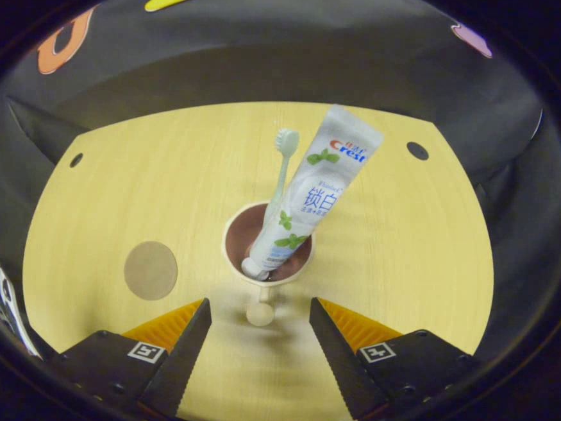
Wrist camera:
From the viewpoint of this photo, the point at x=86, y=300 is 18 centimeters away.
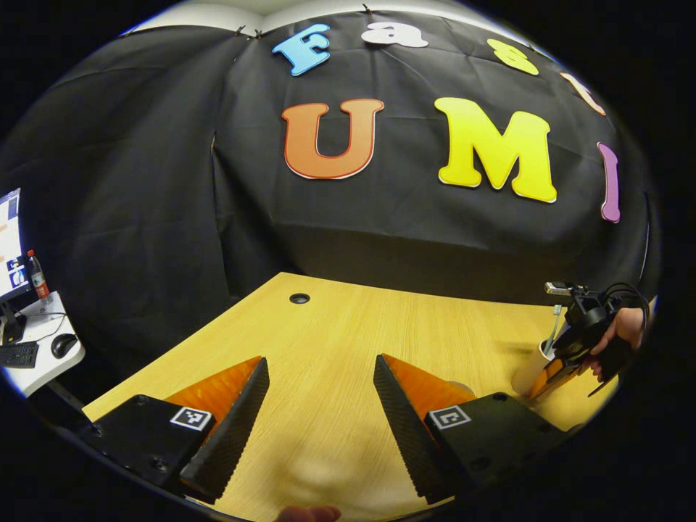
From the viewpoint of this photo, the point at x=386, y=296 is 55 centimeters away.
